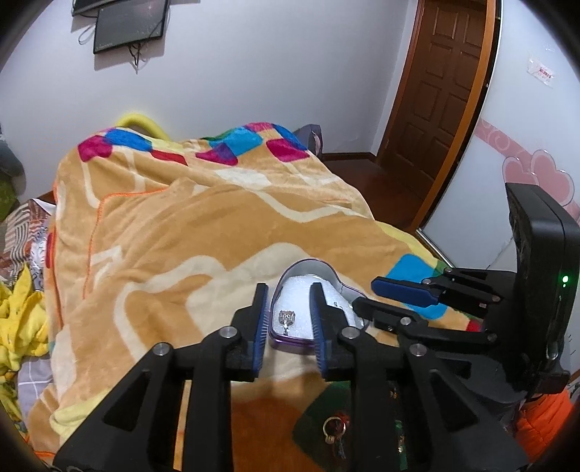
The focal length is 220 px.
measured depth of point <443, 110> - 1.251 m
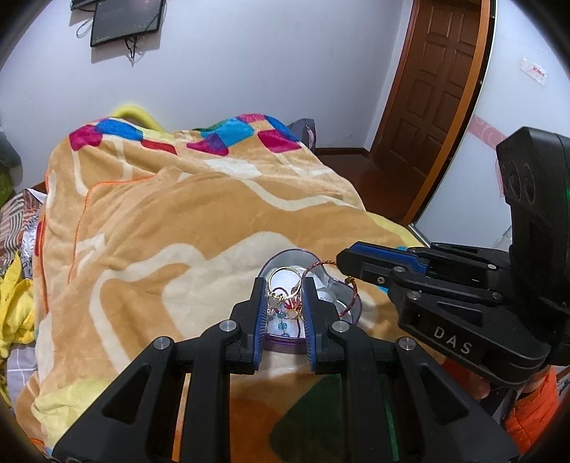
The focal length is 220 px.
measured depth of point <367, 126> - 1.883 m
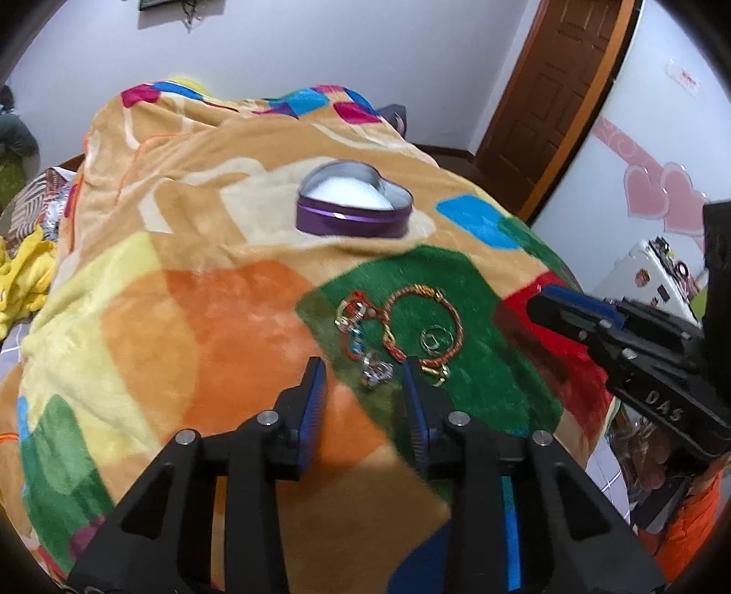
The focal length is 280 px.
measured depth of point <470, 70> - 1.356 m
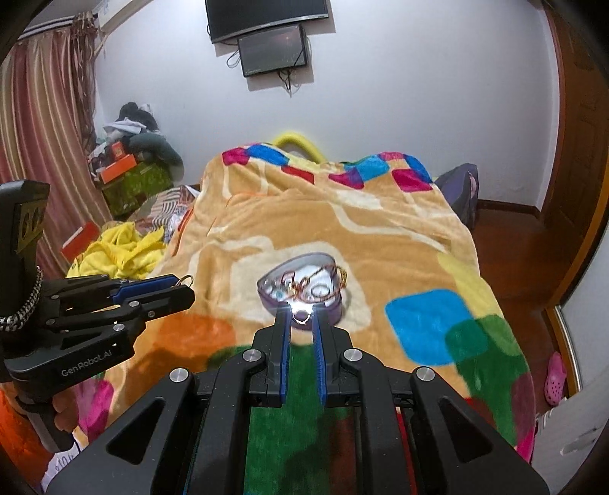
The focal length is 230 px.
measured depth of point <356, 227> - 0.368 m
